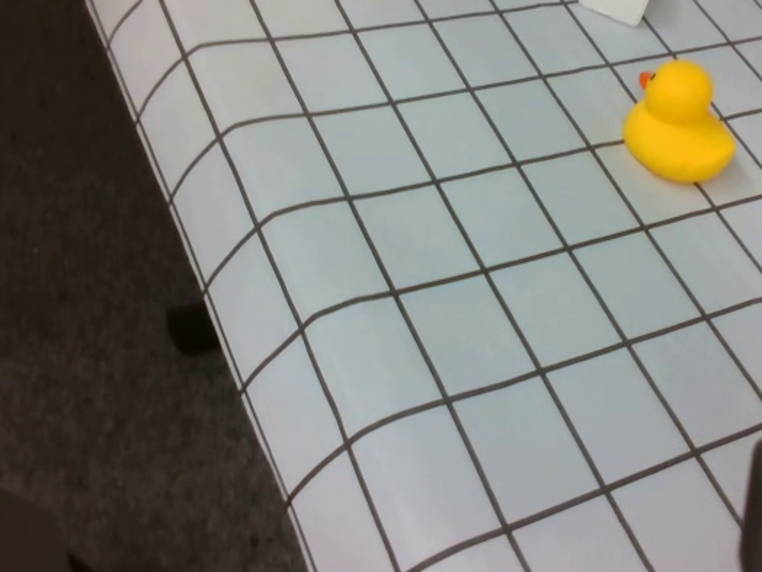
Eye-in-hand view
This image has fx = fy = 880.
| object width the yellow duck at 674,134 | 39 millimeters |
